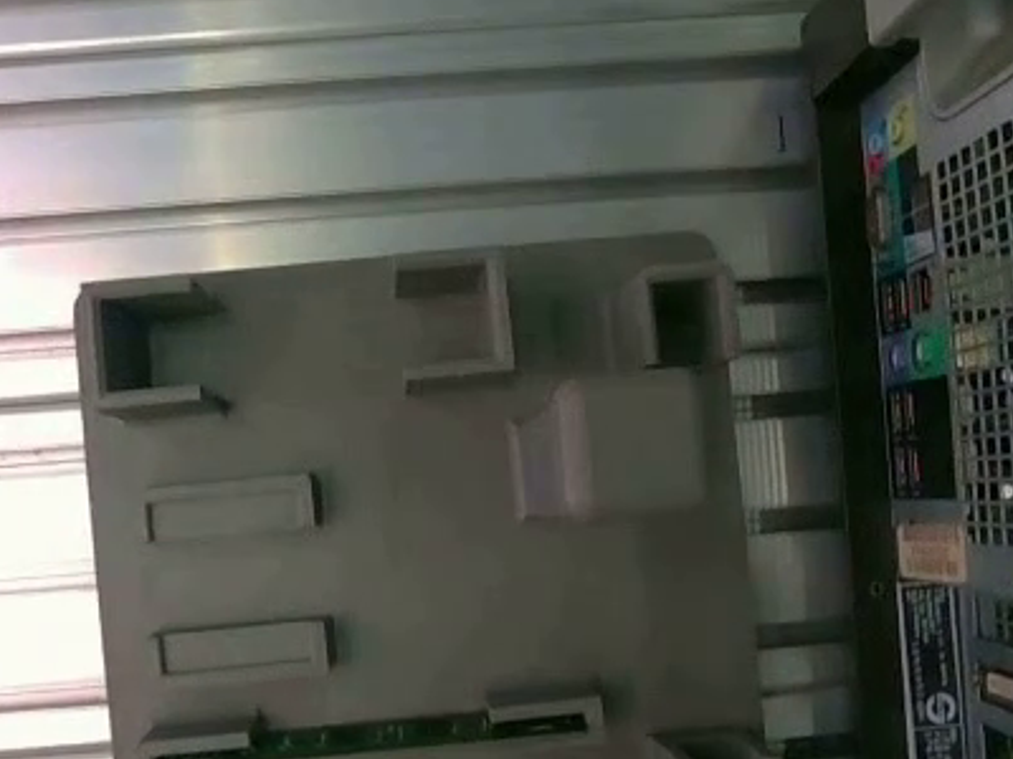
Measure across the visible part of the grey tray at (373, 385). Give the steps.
True span: about 21.7 cm
Edge pixels: (100, 599), (748, 539)
Span in pixels = sqrt((748 - 100)^2 + (599 - 539)^2) = 651 px
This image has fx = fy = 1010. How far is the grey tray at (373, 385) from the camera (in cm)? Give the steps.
Depth = focal length * true span / span in pixels = 1010 * 21.7 / 651 = 33.7 cm
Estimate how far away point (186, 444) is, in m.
0.332
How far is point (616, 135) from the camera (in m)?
0.345
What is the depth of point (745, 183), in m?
0.347
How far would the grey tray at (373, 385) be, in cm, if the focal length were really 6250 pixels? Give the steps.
Depth = focal length * true span / span in pixels = 6250 * 21.7 / 651 = 208.3 cm
